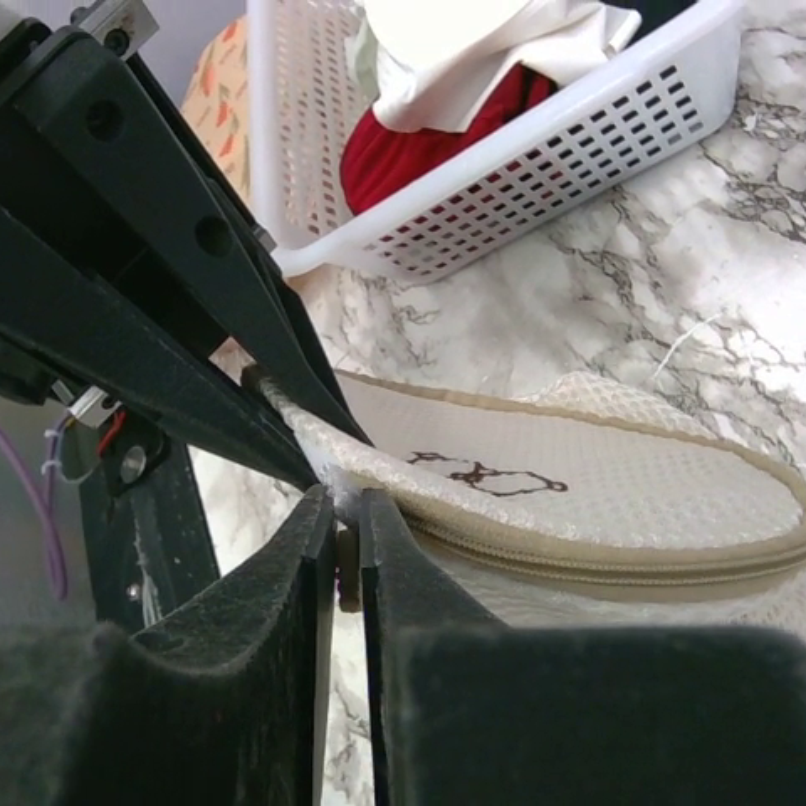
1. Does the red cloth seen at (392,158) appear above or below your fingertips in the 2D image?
In the 2D image, the red cloth seen at (392,158) is above the fingertips.
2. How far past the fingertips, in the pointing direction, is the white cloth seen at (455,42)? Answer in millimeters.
Approximately 287 millimeters.
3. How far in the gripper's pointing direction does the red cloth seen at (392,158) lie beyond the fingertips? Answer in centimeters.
Estimated 28.8 centimeters.
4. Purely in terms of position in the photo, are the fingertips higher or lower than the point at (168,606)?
The fingertips are higher in the photo.
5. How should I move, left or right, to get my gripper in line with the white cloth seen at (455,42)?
Pretty sure it's right.
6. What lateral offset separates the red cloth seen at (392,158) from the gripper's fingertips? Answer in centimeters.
1.7 centimeters right.
